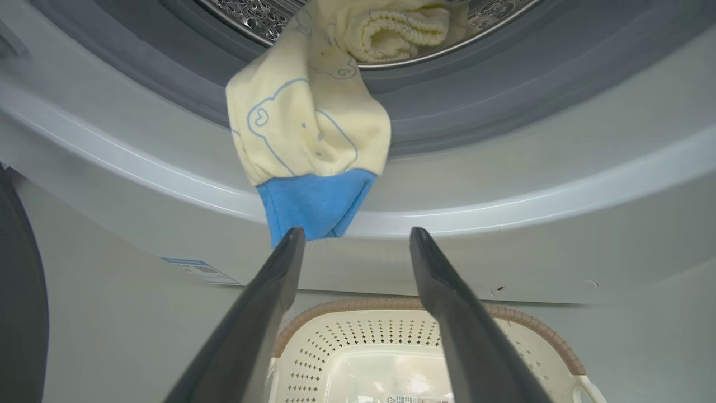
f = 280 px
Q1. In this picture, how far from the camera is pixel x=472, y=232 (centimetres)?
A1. 21.2

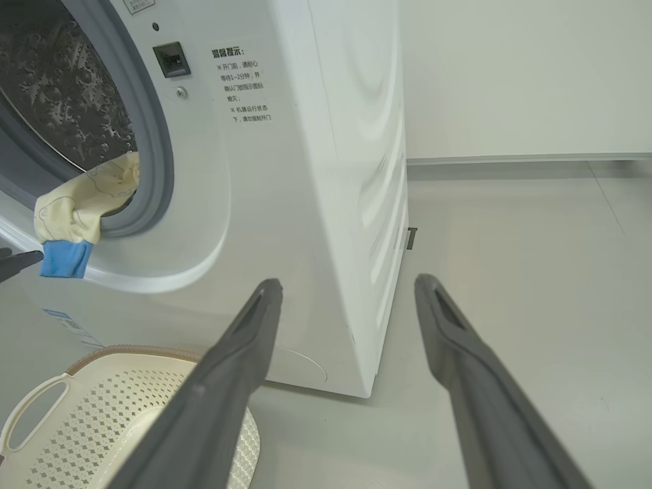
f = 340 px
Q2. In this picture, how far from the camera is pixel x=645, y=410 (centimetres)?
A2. 39.8

